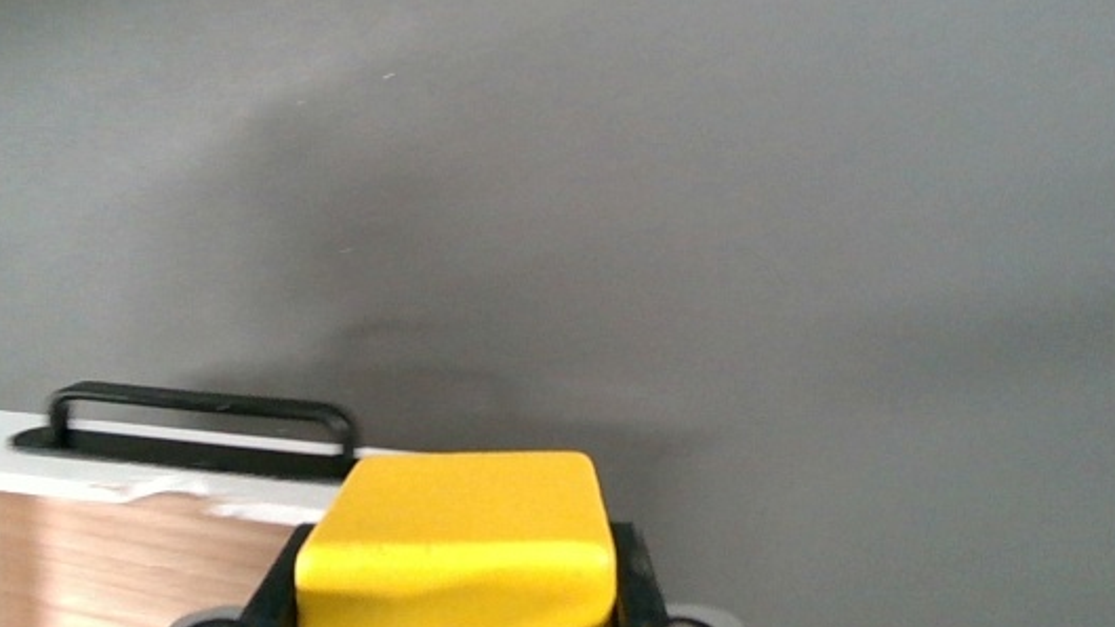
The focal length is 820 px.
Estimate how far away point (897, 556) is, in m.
0.514
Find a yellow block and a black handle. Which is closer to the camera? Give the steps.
Yellow block: pixel (453, 571), depth ≈ 13.0 cm
Black handle: pixel (322, 413), depth ≈ 39.5 cm
Compare the depths: 13.0 < 39.5
Answer: yellow block
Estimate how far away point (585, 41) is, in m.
0.478
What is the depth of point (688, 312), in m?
0.501
